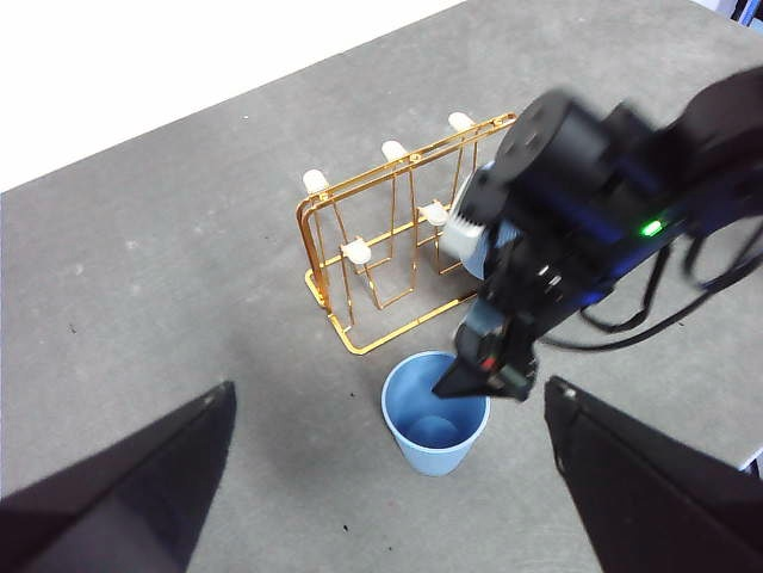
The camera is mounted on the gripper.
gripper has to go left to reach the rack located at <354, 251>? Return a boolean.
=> true
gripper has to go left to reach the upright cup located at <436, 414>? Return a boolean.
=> false
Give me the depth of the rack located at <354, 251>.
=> 45.7 centimetres
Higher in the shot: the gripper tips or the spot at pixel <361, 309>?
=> the spot at pixel <361, 309>
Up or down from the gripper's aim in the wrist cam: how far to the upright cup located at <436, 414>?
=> down 22.2 centimetres
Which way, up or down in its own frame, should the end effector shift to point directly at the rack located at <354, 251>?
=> down
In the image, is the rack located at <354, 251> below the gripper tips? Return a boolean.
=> false
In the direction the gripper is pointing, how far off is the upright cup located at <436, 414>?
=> 32.5 centimetres
